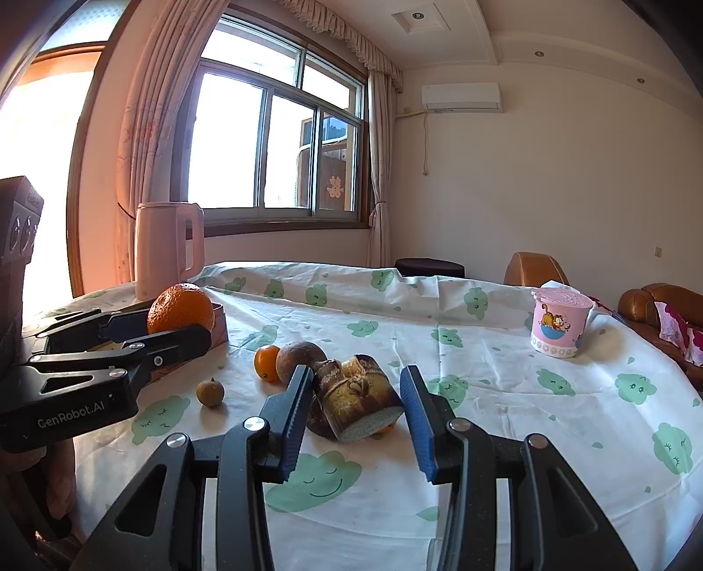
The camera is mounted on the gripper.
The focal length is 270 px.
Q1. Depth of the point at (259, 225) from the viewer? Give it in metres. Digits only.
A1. 1.49

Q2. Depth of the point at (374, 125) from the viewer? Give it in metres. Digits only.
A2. 2.06

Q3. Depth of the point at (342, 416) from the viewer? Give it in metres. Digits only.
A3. 0.09

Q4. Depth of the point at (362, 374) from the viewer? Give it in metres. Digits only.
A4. 0.11

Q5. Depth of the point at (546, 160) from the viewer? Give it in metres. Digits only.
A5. 1.69

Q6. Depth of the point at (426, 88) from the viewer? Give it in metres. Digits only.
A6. 1.98

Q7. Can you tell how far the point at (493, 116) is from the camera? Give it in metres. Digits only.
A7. 1.84

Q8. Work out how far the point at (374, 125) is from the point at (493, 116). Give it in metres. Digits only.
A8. 1.16

